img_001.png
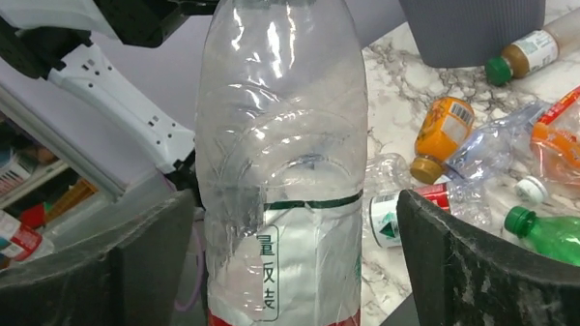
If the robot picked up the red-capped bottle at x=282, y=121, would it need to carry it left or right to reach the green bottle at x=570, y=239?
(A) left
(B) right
B
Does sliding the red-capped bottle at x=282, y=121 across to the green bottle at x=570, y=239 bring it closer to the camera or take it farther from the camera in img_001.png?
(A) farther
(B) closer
A
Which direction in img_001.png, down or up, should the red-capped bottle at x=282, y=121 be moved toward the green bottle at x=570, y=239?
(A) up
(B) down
B
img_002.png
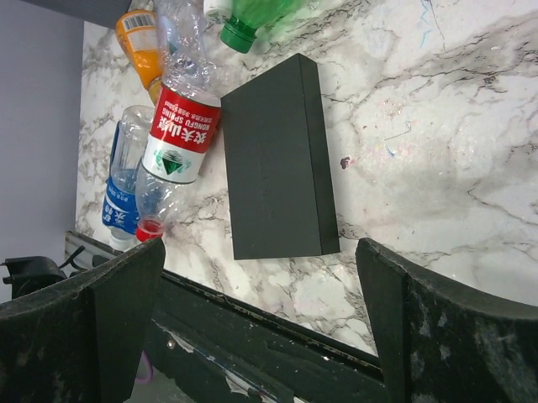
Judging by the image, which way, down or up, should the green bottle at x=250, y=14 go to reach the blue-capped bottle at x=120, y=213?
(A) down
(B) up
A
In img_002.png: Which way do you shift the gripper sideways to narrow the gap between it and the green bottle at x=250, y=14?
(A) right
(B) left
B
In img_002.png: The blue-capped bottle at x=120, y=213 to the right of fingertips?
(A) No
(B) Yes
A
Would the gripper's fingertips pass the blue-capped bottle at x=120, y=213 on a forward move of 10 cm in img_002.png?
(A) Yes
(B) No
B
